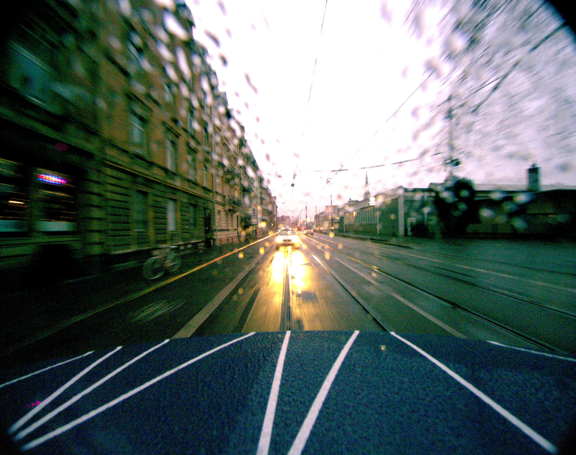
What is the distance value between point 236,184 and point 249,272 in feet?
64.1

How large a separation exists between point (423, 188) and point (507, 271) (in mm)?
20361

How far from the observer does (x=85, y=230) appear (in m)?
6.78

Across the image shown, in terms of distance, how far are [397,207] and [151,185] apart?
24.7m

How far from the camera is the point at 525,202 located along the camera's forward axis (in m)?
16.0

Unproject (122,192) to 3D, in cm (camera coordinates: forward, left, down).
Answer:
(829, 682, -150)

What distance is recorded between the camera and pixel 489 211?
18277 millimetres

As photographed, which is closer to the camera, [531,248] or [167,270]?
[167,270]

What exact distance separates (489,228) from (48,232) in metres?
28.2

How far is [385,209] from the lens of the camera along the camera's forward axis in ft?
90.2

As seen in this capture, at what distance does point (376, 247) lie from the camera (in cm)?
1470

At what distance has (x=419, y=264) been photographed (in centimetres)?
804

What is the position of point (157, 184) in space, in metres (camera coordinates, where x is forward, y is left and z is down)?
(10.46, 6.83, -2.34)

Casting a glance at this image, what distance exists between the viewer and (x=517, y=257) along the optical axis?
8.62 metres

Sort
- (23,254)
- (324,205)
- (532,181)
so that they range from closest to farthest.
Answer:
(23,254) → (532,181) → (324,205)

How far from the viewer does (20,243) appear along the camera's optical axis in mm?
5347

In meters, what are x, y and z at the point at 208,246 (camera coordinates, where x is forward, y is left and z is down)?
(16.54, 6.63, 1.35)

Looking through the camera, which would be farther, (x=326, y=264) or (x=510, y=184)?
(x=510, y=184)

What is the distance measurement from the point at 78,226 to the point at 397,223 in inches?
1065

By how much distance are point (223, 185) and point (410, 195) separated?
21.3 meters

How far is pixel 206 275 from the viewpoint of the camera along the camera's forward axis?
7767 millimetres

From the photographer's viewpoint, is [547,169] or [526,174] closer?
[547,169]

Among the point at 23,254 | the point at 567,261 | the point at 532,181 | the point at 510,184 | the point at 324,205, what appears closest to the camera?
the point at 23,254
